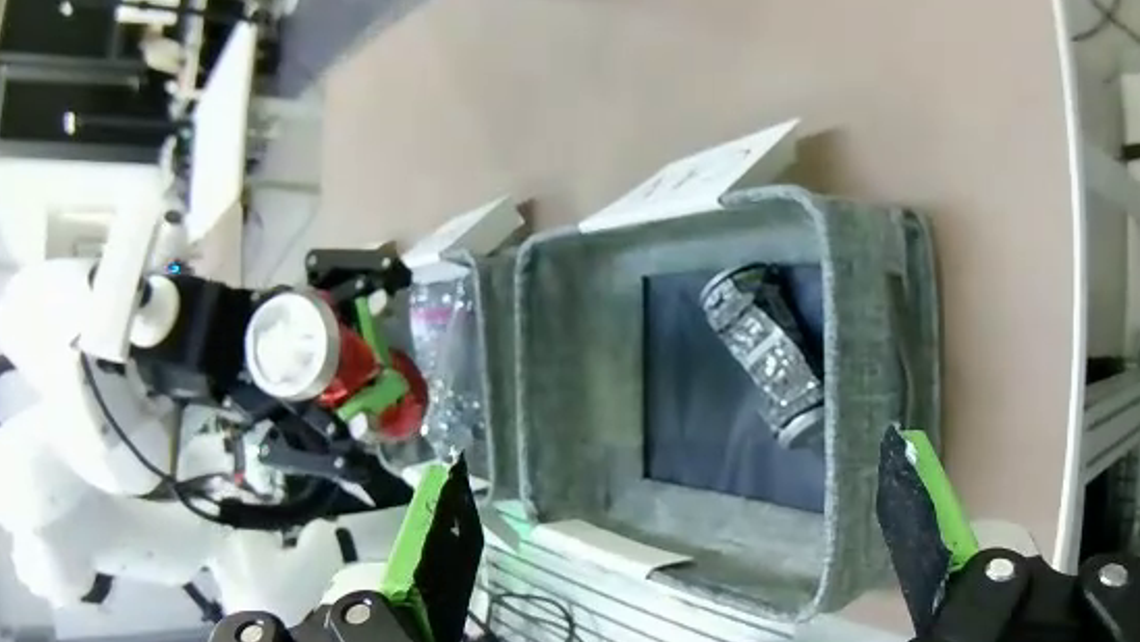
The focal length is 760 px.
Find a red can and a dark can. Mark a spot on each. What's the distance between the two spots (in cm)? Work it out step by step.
Red can: at (316, 348), depth ≈ 34.3 cm
Dark can: at (769, 356), depth ≈ 45.0 cm
Difference in the image plane ≈ 23.4 cm
Depth difference = 45.0 - 34.3 = 10.7 cm
Straight-line distance = √(difference in the image plane² + depth difference²) = √(23.4² + 10.7²) = 25.7 cm
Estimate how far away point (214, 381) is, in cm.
36.9
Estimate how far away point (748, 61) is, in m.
0.52
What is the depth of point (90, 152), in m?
4.84
